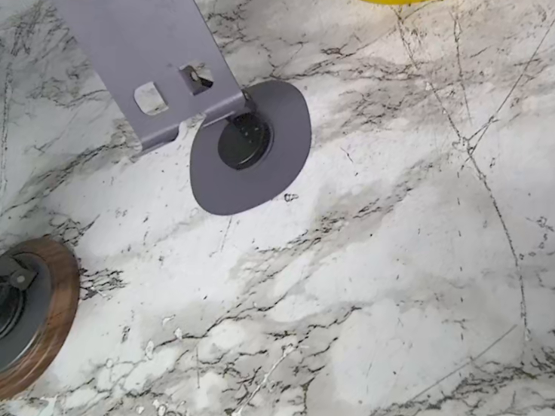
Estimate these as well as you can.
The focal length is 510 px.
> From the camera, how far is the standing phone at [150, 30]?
0.252 m.
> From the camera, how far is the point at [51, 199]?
0.400 m.
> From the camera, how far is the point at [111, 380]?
0.303 m.
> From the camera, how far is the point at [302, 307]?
0.257 m.
